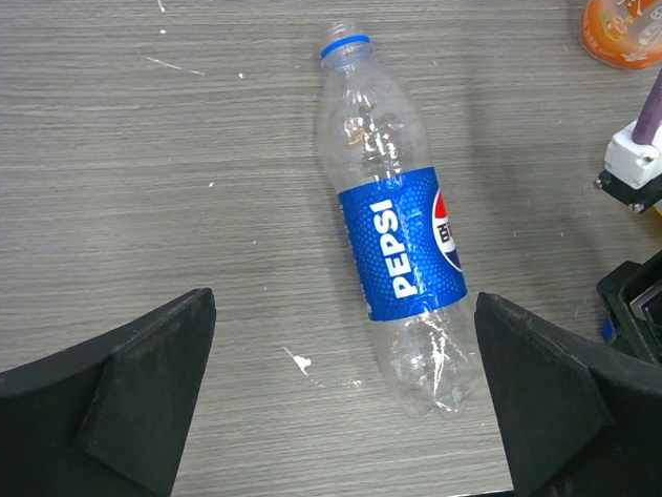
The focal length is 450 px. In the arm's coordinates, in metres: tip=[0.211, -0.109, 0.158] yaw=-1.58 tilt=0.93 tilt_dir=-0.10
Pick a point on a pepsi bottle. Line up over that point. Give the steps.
Pepsi bottle: pixel (371, 129)
Where the gripper would land: (317, 287)
Gap right in the picture ≈ 0.027 m
Gap up in the picture ≈ 0.088 m
Picture right, in the arm's axes = (cos(yaw), sin(yaw)) = (cos(-1.58), sin(-1.58)) = (-0.009, -1.000)
Picture up, in the arm's axes = (-sin(yaw), cos(yaw)) = (1.000, -0.009)
Move = gap right × picture right + gap up × picture up = 0.027 × (-0.009, -1.000) + 0.088 × (1.000, -0.009) = (0.088, -0.028) m
Target = tip + move = (0.211, -0.109) + (0.088, -0.028) = (0.299, -0.137) m
Distance to move = √(0.088² + (-0.028)²) = 0.092 m
Lined up to begin with (within 0.02 m)? 0.092 ≥ 0.02, so no
